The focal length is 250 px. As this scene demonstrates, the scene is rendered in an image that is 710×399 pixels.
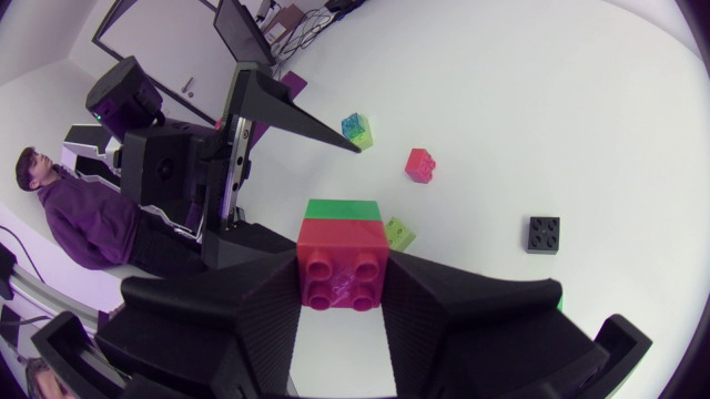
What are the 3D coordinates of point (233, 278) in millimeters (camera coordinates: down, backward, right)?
(23, -56, -28)

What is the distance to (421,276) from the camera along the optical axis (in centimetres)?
6.5

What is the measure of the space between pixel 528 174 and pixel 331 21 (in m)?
0.952

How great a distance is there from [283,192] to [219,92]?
2194 millimetres

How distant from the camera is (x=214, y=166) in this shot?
0.157 meters

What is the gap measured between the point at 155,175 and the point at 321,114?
454mm

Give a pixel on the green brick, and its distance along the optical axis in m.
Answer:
(341, 208), 0.112 m

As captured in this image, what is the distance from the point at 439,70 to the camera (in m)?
0.372

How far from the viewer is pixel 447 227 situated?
0.846 ft

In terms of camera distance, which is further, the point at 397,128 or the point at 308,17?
the point at 308,17

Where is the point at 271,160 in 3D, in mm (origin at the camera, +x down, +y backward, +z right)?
(-65, -600, -182)

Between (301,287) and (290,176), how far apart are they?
43.0cm

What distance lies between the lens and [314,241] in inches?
3.45

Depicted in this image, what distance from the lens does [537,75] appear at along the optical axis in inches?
9.73

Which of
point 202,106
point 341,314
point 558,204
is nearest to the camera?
point 558,204

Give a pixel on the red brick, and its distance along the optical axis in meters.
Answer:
(341, 275), 0.091 meters

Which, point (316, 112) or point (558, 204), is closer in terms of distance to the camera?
point (558, 204)

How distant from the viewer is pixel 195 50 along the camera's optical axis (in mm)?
1815

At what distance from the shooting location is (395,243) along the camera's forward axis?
0.267m
